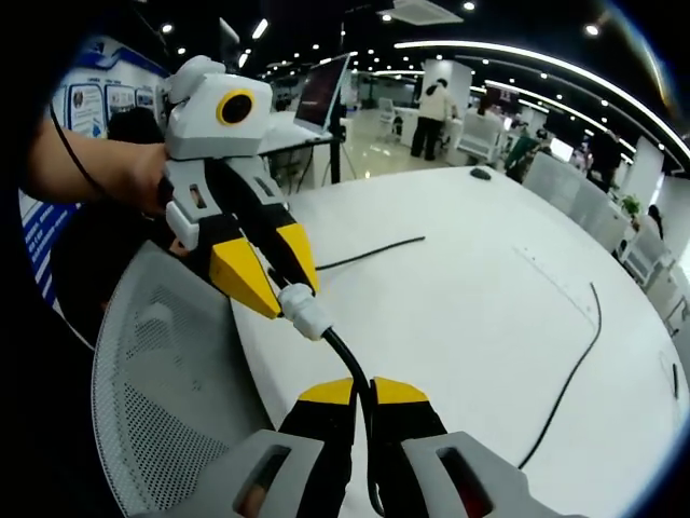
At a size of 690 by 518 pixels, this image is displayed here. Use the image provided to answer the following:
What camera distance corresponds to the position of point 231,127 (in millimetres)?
118

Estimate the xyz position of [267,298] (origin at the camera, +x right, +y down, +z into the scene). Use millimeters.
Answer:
(-45, 15, 110)

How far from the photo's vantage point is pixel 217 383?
0.211m

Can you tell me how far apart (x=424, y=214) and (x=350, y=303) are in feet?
1.049

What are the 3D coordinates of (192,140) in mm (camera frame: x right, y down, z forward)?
(-103, -81, 100)

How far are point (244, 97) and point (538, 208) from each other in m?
0.972

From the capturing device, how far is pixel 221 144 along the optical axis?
0.122 m

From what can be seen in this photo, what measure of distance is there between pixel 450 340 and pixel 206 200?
0.314m

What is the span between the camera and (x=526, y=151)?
1728 mm

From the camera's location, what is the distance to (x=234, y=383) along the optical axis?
232mm

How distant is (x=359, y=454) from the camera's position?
0.180 metres

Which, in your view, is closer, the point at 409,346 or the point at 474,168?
the point at 409,346

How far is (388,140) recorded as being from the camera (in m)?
4.145

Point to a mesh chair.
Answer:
(162, 378)

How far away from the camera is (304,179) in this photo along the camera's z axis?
2.358 meters

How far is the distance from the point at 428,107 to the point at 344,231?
11.540 feet

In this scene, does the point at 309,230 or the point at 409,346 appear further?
the point at 309,230

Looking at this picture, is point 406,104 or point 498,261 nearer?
point 498,261

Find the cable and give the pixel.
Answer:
[347,355]

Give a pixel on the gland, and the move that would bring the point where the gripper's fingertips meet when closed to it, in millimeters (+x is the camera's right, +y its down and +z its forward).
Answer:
(303, 309), offset (-30, -41, -15)
